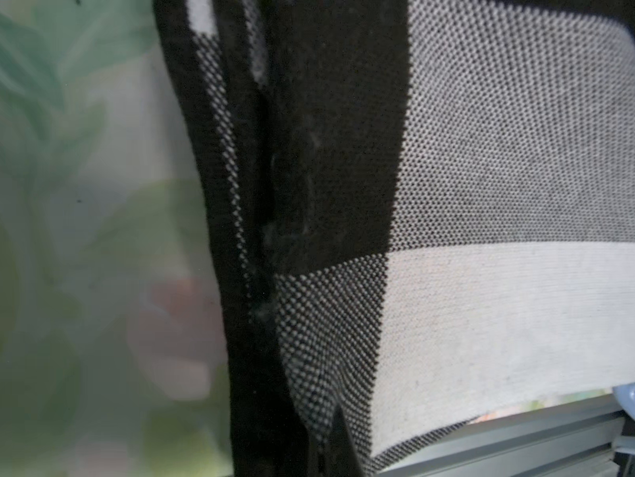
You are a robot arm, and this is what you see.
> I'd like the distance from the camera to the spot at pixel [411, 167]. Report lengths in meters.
0.083 meters
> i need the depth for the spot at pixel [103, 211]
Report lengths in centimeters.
8.0 centimeters
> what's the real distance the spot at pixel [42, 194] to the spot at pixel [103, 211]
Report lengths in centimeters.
1.4 centimeters
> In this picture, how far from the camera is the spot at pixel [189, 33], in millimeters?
78 millimeters
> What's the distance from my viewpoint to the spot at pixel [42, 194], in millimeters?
75 millimeters
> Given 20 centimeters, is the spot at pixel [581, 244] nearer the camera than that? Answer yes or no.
yes
